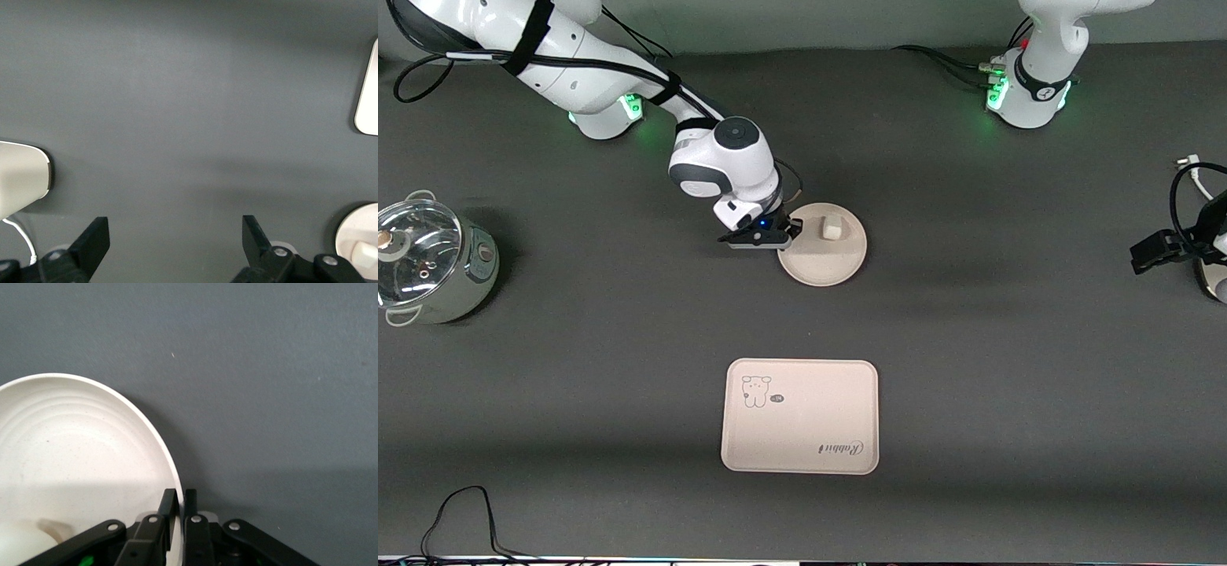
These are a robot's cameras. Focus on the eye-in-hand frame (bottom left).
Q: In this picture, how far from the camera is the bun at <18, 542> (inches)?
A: 7 in
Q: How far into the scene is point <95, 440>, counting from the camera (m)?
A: 0.17 m
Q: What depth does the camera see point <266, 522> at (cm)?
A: 18 cm
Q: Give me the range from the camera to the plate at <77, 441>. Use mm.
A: 177 mm
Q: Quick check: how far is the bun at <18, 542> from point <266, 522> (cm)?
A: 20 cm
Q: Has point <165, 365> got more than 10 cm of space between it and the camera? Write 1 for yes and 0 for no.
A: 1
